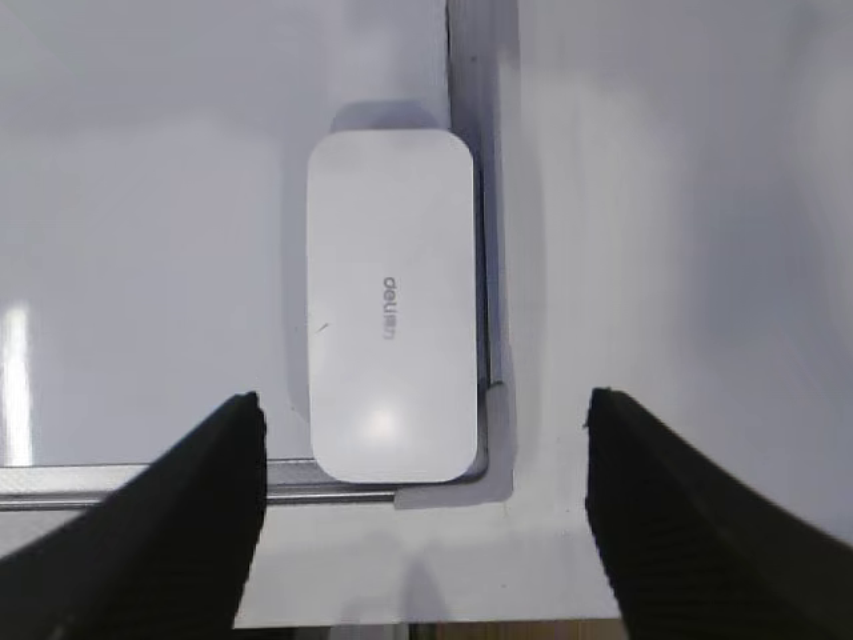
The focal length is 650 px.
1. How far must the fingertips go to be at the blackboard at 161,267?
The Euclidean distance from the gripper fingertips to the blackboard at 161,267 is 0.189 m.
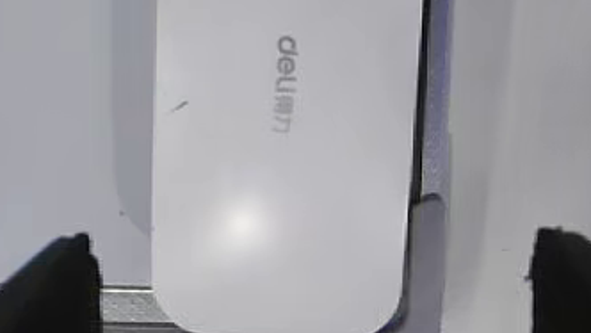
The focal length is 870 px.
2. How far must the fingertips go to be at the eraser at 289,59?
The Euclidean distance from the gripper fingertips to the eraser at 289,59 is 0.086 m.
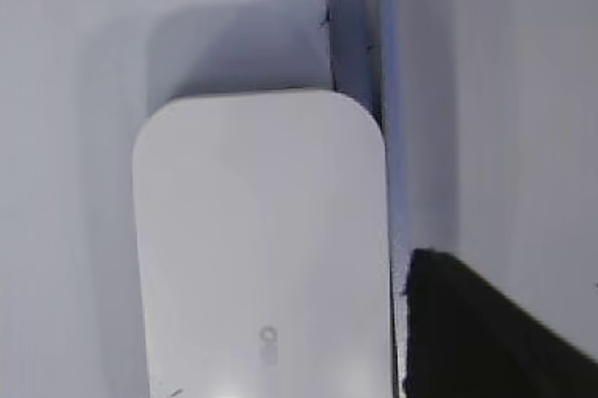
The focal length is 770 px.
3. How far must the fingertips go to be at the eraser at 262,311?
The Euclidean distance from the gripper fingertips to the eraser at 262,311 is 0.081 m.
